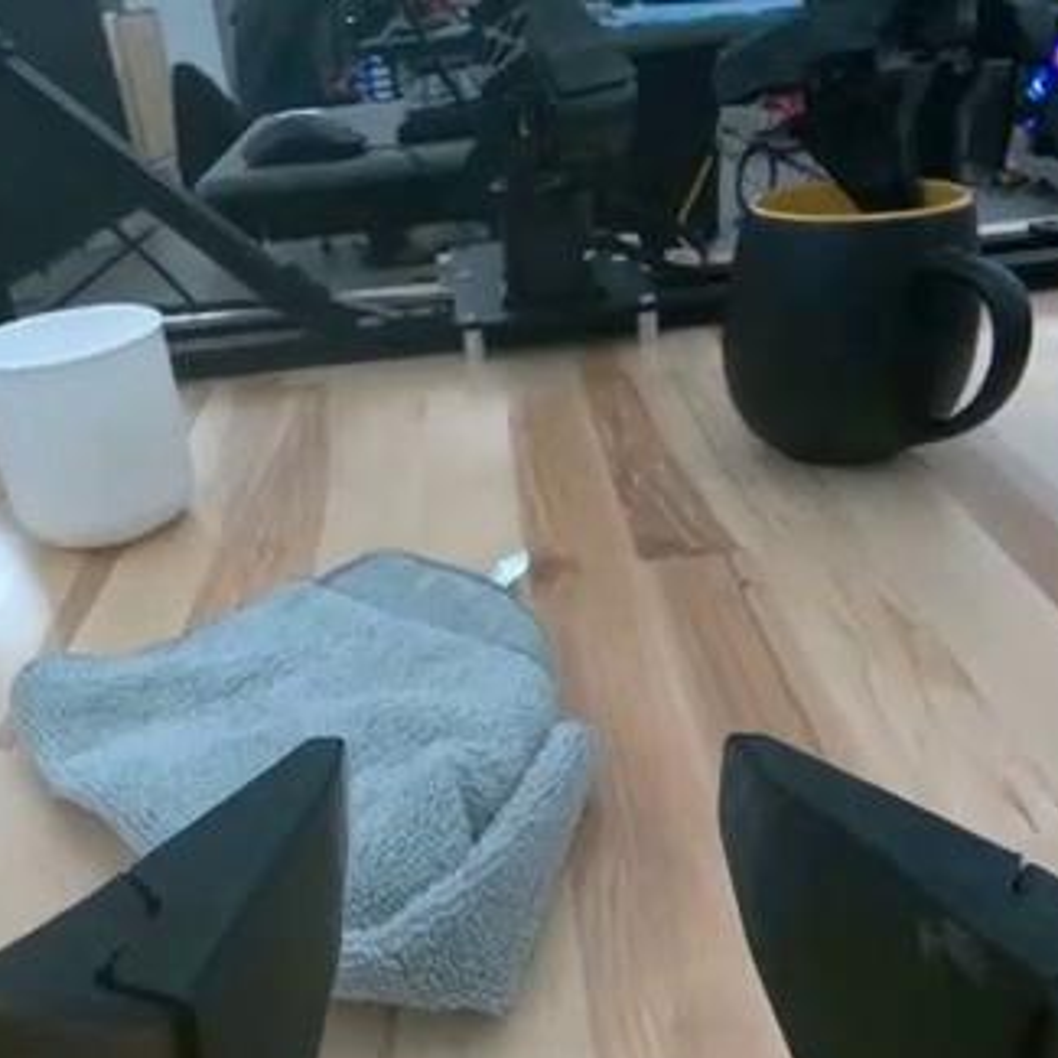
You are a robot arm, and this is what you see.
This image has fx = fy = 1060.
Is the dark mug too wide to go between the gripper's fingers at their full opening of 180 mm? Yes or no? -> No
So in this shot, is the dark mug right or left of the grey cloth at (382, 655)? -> Right
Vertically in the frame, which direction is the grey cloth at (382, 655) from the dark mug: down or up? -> Down
